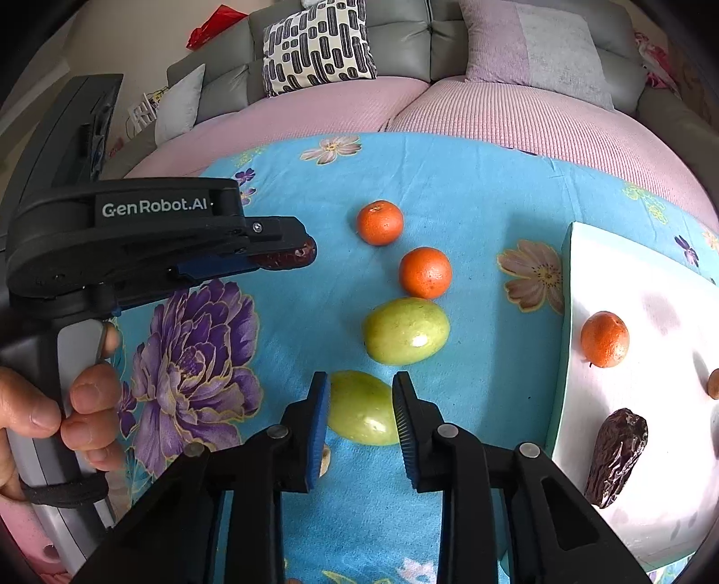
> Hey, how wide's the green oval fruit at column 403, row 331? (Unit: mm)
48mm
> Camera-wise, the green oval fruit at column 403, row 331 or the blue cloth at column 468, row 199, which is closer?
the green oval fruit
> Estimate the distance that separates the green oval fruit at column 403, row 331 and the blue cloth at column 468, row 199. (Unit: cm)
16.2cm
